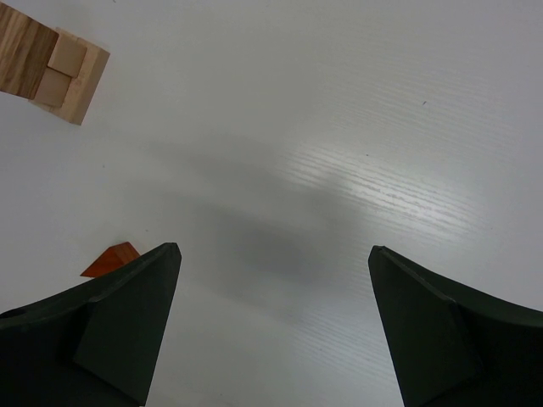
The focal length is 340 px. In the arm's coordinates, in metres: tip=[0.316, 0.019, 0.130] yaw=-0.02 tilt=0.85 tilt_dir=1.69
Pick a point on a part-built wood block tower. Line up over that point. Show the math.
Part-built wood block tower: at (52, 68)
Spot straight below the gripper: (299, 229)
Offset right in the picture ~ -0.203 m
Offset up in the picture ~ 0.139 m
Picture right, in the arm's axes = (cos(yaw), sin(yaw)) = (cos(-0.02), sin(-0.02)) = (1.000, -0.020)
Picture up, in the arm's axes = (-sin(yaw), cos(yaw)) = (0.020, 1.000)
Move = offset right * picture right + offset up * picture up = -0.203 * (1.000, -0.020) + 0.139 * (0.020, 1.000) = (-0.200, 0.143) m
Target = tip + move = (0.316, 0.019) + (-0.200, 0.143) = (0.116, 0.162) m
Length of the move = sqrt((-0.200)**2 + 0.143**2) = 0.246 m
Lined up before moving (within 0.02 m)? 0.246 >= 0.02, so no
